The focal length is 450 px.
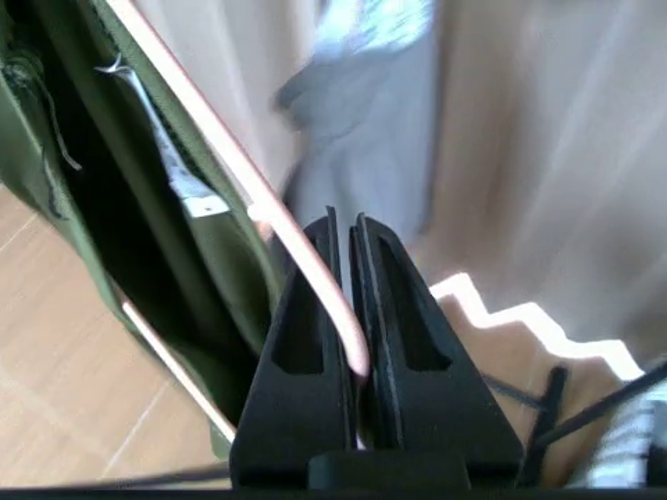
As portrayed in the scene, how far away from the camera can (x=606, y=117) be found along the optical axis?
0.657 meters

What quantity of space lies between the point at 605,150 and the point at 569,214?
0.173 m

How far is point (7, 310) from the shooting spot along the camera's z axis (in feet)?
4.429

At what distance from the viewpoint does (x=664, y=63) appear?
567 millimetres

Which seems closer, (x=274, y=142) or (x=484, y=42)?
(x=484, y=42)

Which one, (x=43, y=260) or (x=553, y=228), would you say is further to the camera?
(x=43, y=260)

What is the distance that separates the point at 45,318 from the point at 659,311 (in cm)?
158.1

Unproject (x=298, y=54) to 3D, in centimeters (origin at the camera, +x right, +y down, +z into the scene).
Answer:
(-5.8, -31.9, 74.1)

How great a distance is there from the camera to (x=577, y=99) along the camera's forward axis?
0.650 metres

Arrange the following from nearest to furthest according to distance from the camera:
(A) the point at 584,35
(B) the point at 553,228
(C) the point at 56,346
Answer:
(A) the point at 584,35
(B) the point at 553,228
(C) the point at 56,346

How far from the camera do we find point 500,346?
1143 millimetres

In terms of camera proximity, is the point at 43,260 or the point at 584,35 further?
the point at 43,260

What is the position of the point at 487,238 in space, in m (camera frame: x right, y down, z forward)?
(0.337, -0.026, 1.019)

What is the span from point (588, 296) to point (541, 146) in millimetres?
459

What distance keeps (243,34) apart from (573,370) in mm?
1020

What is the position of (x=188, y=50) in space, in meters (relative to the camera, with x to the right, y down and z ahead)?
(-0.270, -0.371, 0.833)

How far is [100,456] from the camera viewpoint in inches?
44.32

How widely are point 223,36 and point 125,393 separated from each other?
0.944 metres

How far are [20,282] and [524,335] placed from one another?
1.489 m

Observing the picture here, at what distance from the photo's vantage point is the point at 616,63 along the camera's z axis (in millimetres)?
587

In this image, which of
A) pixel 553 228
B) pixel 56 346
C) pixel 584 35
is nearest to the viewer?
pixel 584 35

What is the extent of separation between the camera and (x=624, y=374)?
3.568 ft

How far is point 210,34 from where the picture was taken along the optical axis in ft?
2.527
